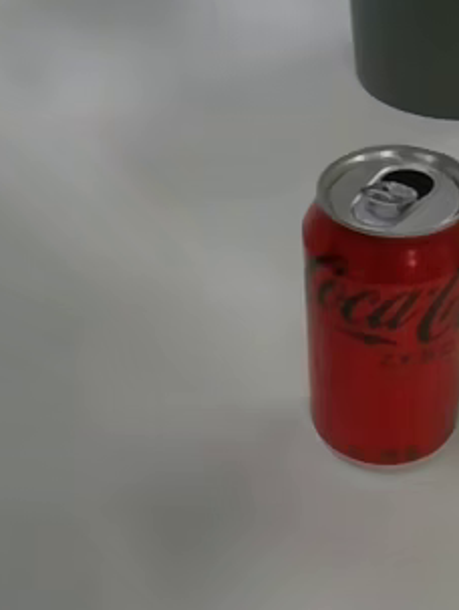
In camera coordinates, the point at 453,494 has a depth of 324 mm.
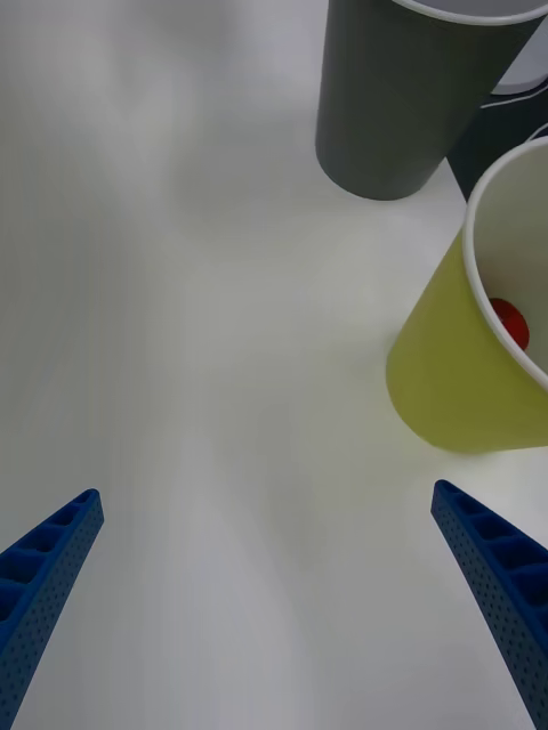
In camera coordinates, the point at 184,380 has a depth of 461 mm.
